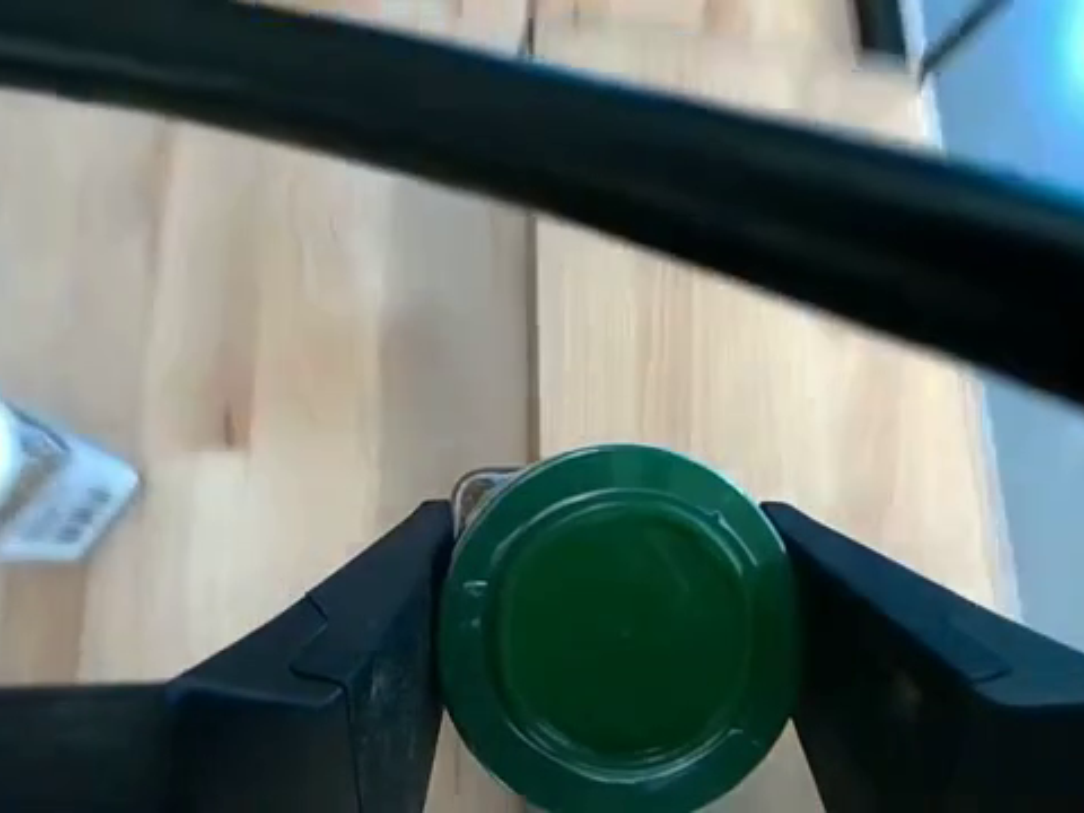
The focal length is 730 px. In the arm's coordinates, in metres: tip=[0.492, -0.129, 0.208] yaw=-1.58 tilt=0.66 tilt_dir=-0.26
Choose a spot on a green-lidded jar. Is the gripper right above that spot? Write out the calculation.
Green-lidded jar: at (619, 624)
Spot straight below the gripper: (607, 533)
Offset right in the picture ~ -0.005 m
Offset up in the picture ~ -0.013 m
Picture right, in the arm's axes = (cos(yaw), sin(yaw)) = (cos(-1.58), sin(-1.58)) = (-0.009, -1.000)
Picture up, in the arm's axes = (-sin(yaw), cos(yaw)) = (1.000, -0.009)
Move = offset right * picture right + offset up * picture up = -0.005 * (-0.009, -1.000) + (-0.013) * (1.000, -0.009) = (-0.013, 0.005) m
Target = tip + move = (0.492, -0.129) + (-0.013, 0.005) = (0.479, -0.124) m
Distance to move = sqrt((-0.013)**2 + 0.005**2) = 0.014 m
Lined up (within 0.02 m)? 0.014 < 0.02, so yes
